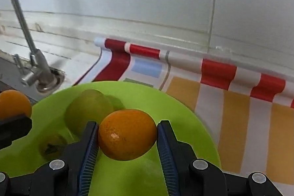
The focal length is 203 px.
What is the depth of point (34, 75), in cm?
27.1
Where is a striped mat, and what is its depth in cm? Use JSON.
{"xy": [273, 125], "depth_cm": 18.7}
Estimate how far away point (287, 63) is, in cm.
19.5
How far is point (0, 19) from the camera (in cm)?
43.2
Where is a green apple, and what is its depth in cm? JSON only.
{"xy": [89, 109], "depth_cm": 17.9}
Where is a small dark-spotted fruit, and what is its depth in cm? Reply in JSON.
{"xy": [53, 145], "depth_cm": 17.1}
